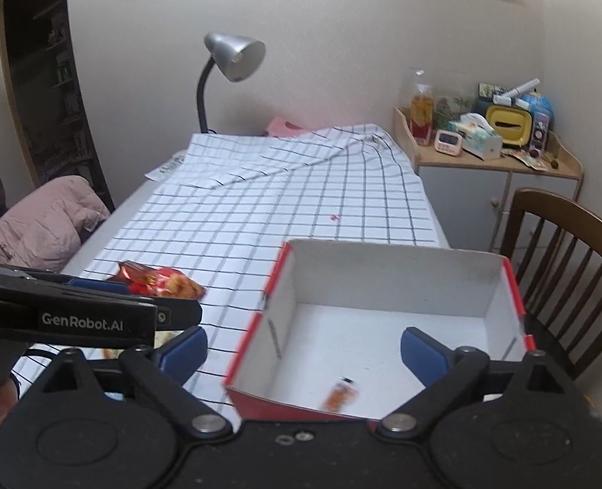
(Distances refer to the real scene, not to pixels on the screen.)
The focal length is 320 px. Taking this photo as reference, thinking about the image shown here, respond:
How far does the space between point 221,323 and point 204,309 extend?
0.139ft

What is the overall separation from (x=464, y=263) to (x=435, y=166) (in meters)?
0.528

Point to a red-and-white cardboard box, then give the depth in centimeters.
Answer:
(278,289), 36.4 centimeters

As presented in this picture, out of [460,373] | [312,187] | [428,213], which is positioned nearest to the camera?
[460,373]

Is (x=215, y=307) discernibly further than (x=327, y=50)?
No

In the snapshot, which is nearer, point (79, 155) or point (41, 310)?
point (41, 310)

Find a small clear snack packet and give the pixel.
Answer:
[341, 393]

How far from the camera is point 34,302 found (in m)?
0.086

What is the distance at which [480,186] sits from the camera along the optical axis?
817 millimetres

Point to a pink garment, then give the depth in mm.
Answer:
(44, 220), 925 mm

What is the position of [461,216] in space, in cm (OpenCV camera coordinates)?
(48.0, -8.7, 88.0)

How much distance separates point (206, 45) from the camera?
2.573 ft

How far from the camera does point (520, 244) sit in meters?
0.811

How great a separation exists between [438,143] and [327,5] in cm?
59.5

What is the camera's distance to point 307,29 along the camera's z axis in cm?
91.8

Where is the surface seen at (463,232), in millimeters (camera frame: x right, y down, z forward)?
(503, -39, 913)

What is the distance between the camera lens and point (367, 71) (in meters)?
0.983

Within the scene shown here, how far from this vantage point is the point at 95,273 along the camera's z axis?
56.4cm

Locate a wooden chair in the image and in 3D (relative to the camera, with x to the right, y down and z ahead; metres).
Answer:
(581,259), at (0.764, 0.033, 0.631)

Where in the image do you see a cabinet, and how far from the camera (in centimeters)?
[486,164], 78.8 centimeters

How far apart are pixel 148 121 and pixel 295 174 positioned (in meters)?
0.750

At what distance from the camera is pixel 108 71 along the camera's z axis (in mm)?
1014

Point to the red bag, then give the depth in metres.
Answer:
[165, 283], 0.432 metres
